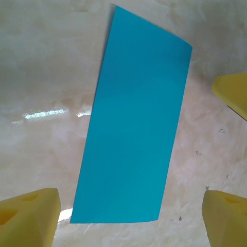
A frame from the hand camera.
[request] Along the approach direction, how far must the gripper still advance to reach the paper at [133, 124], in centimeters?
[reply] 10.8 centimeters
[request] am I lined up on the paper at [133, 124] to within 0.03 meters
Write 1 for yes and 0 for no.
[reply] 1
